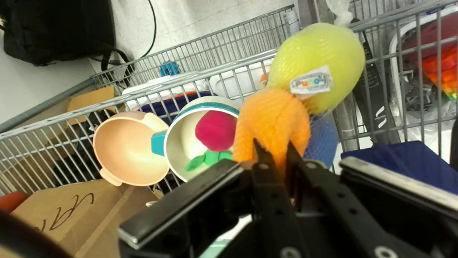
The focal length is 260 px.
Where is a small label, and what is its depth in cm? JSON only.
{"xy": [312, 83], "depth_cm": 16.7}
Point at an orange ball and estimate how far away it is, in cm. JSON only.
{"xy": [272, 121], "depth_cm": 15.5}
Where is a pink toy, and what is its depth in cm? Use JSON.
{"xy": [215, 126], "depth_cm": 35.0}
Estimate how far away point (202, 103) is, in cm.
33.8
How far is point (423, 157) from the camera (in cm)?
32.2
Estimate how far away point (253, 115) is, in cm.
16.0
